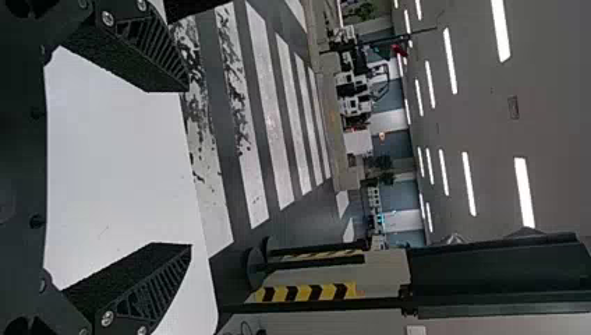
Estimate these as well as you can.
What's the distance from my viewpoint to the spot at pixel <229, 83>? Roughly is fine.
2.5 metres
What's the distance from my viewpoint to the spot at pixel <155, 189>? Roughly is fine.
0.5 metres
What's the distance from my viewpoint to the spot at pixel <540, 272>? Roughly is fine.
1.3 metres
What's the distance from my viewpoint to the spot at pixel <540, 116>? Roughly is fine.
3.0 metres
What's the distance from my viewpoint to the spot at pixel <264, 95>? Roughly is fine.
3.3 metres
